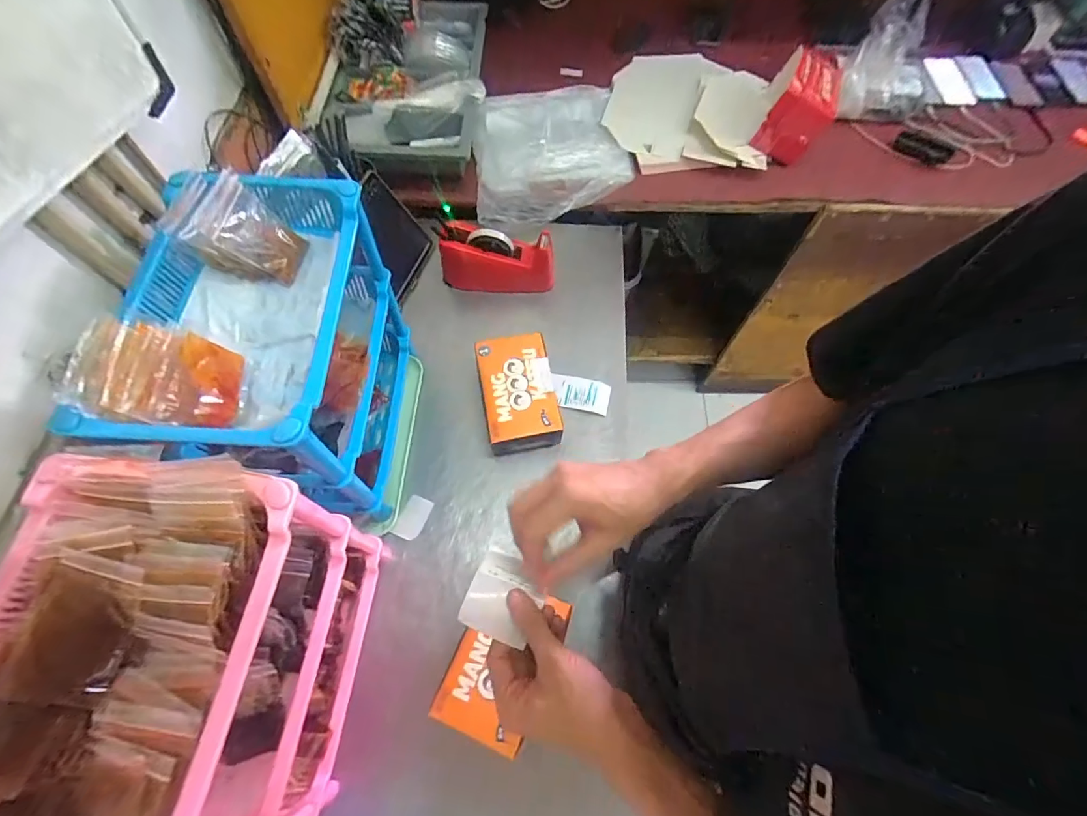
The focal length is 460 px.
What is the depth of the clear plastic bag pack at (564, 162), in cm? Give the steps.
Edge pixels: (475, 162), (634, 163)
True size ≈ 31.8 cm
Size in the image = √((634 - 475)² + (163 - 162)²) = 159 px
Distance from the camera = focal length · true size / size in the image = 460 · 31.8 / 159 = 92.0 cm
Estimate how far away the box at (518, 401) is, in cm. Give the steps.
Edge pixels: (509, 336), (528, 450)
True size ≈ 18.6 cm
Size in the image = √((528 - 509)² + (450 - 336)²) = 116 px
Distance from the camera = focal length · true size / size in the image = 460 · 18.6 / 116 = 73.8 cm
